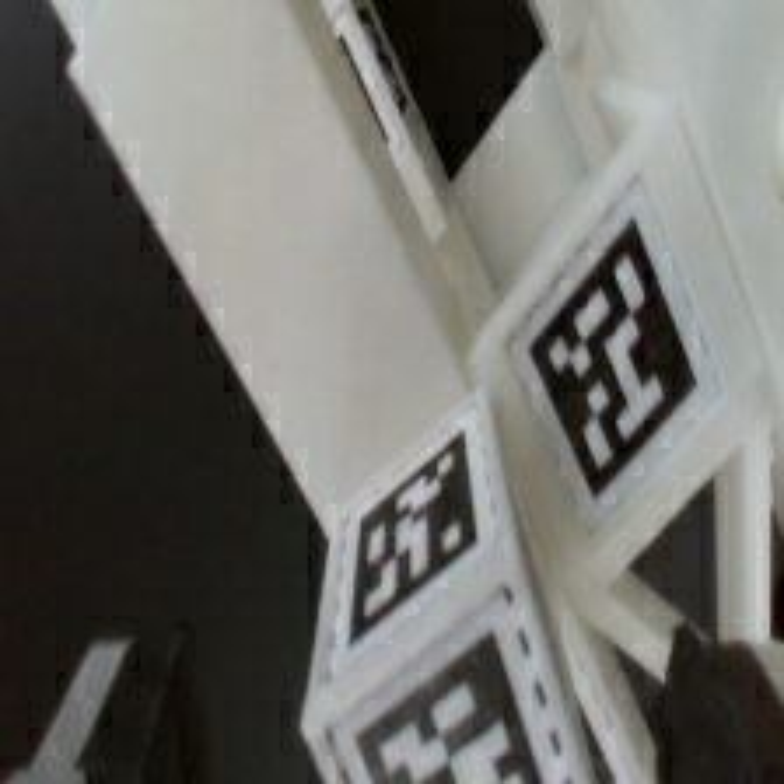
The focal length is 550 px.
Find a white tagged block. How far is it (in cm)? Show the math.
Position in the image: (435, 659)
Opposite edges: (315, 651), (534, 589)
Apparent span = √((534 − 315)² + (651 − 589)²) = 228 px
Actual span ≈ 3.1 cm
Distance = focal length × actual span ÷ apparent span = 550 × 3.1 ÷ 228 = 7.5 cm
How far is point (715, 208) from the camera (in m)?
0.09
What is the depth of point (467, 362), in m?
0.09
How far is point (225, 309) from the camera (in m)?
0.09
